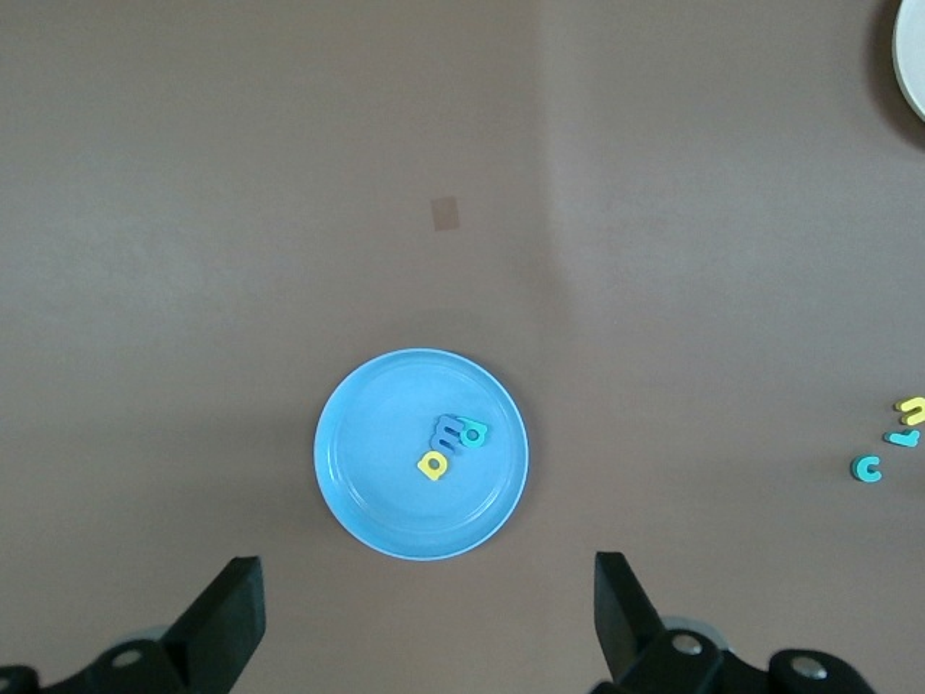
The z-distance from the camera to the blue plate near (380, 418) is 53.2 cm.
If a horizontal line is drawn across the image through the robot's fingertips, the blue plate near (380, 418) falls above it.
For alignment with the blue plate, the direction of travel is left.
